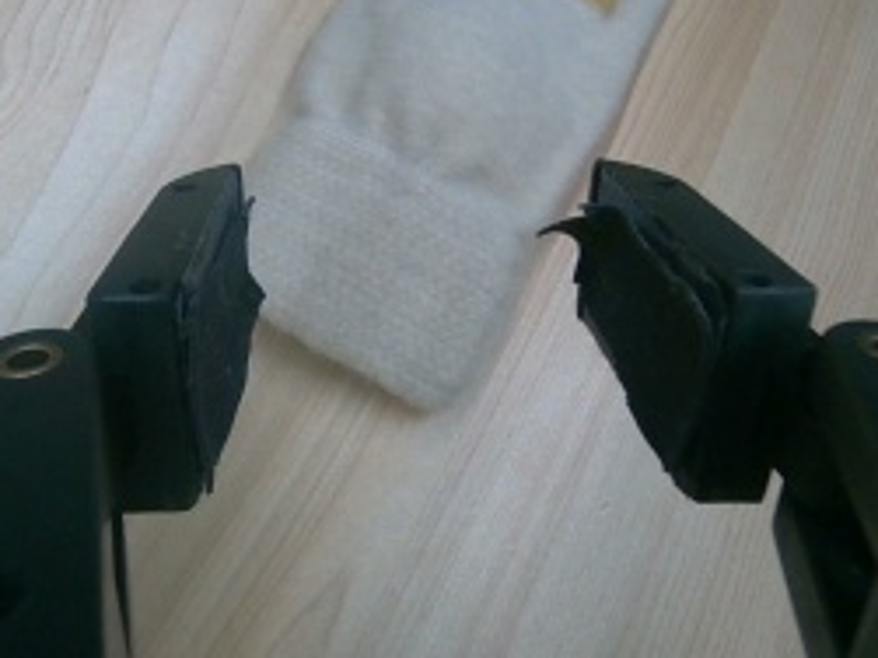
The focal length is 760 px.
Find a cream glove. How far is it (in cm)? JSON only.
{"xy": [466, 68], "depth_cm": 20.4}
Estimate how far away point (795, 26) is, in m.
0.269
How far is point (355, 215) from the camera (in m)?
0.192
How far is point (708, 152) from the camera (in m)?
0.242
